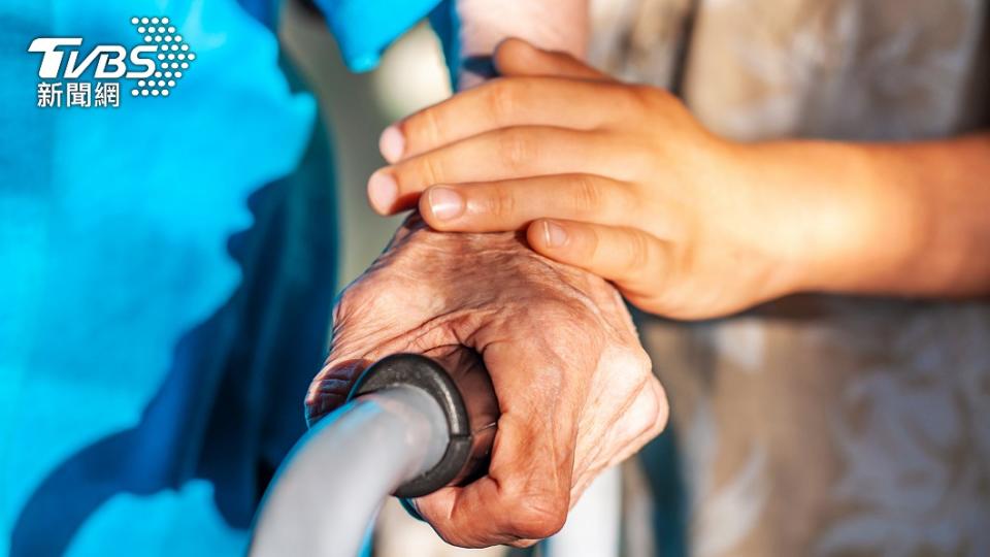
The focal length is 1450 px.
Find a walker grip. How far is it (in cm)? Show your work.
Position in the image: (458, 412)
Endpoints: (400, 354), (484, 474)
Span in pixels = sqrt((484 - 400)^2 + (474 - 354)^2) = 146 px
True span: about 4.2 cm
Distance from the camera = focal length * true span / span in pixels = 1450 * 4.2 / 146 = 41.7 cm
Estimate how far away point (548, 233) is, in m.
0.503
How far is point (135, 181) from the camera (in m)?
0.562
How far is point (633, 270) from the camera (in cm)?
52.7
